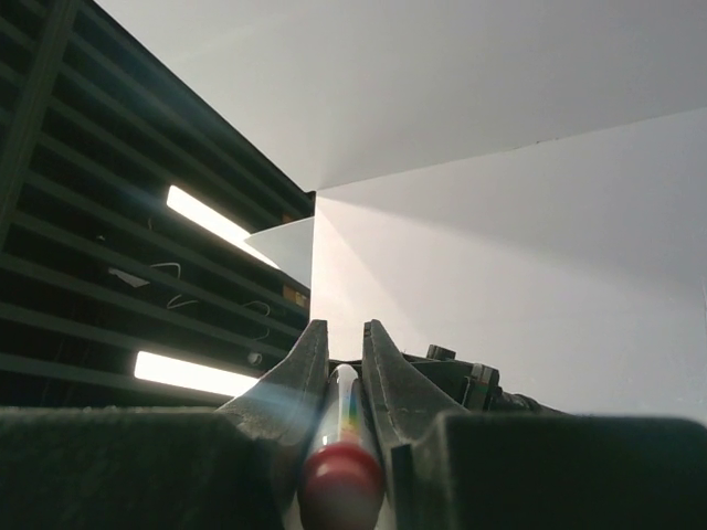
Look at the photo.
What is the depth value of the spot at [426, 73], in m? Roughly is fine.
Answer:
0.7 metres
Tell me the distance from the viewpoint to the spot at [381, 98]. [m] Roughly is fine.
Answer:
0.7 metres
Check which of the spot at [145, 137] and the spot at [348, 430] is farther from the camera.
Answer:
The spot at [145, 137]
Estimate depth: the spot at [296, 297]. [m] Roughly is fine.
Answer:
3.0 metres
